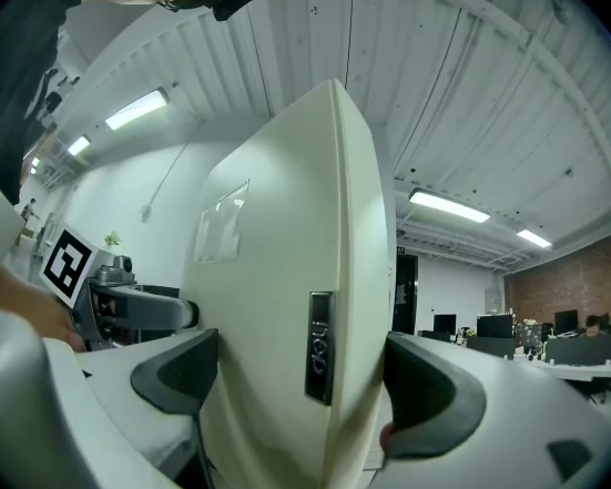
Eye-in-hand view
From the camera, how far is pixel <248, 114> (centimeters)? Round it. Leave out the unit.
144
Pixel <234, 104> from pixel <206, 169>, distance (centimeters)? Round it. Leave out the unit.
82
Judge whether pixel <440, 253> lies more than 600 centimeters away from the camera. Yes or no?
no
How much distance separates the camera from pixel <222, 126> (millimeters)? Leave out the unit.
1410
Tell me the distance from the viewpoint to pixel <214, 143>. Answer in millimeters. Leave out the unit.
1321
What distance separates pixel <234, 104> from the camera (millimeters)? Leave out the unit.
1341
